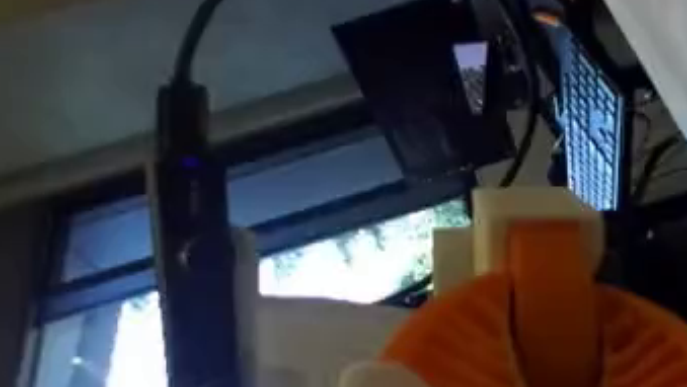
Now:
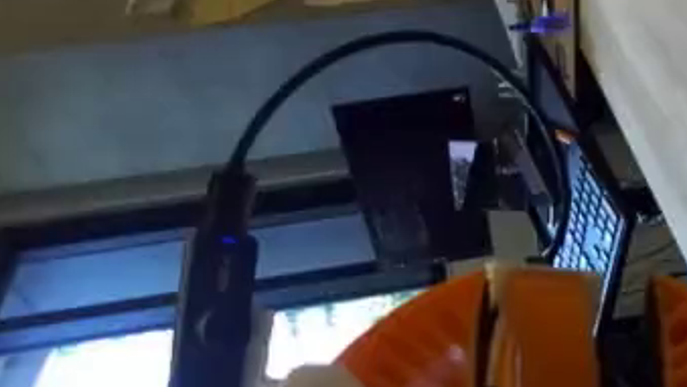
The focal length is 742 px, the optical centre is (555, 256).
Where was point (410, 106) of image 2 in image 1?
[409, 14]
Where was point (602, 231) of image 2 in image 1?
[604, 113]
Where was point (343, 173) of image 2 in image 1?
[358, 96]
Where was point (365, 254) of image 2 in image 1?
[393, 173]
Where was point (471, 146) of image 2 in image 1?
[480, 48]
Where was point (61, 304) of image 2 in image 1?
[121, 259]
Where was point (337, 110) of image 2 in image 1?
[337, 30]
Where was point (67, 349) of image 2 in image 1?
[137, 300]
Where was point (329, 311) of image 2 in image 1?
[377, 235]
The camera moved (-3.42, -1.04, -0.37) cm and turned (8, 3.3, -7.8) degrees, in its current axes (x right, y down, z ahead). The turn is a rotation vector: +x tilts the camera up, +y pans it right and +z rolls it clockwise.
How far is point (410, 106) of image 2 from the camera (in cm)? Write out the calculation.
Match in image 1: (409, 14)
Lens distortion: small
Without the rotation = (409, 14) rotated by (-8, -3.3, 7.8) degrees = (397, 102)
Disparity in x = 397 - 410 = -13 px
Pixels from centre = 397 - 555 = -158 px
Depth = (focal length * move right - pixels from centre * move ahead) / disparity = (742 * (-3.42) - (-158) * (-0.37)) / (-13) = (-2537.64 - 58.46) / (-13) = -2596.1 / (-13) = 199.7 cm
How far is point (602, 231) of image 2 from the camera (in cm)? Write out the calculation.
Match in image 1: (604, 113)
Lens distortion: small
Without the rotation = (604, 113) rotated by (-8, -3.3, 7.8) degrees = (572, 223)
Disparity in x = 572 - 602 = -30 px
Pixels from centre = 572 - 555 = 17 px
Depth = (focal length * move right - pixels from centre * move ahead) / disparity = (742 * (-3.42) - 17 * (-0.37)) / (-30) = (-2537.64 - (-6.29)) / (-30) = -2531.35 / (-30) = 84.4 cm
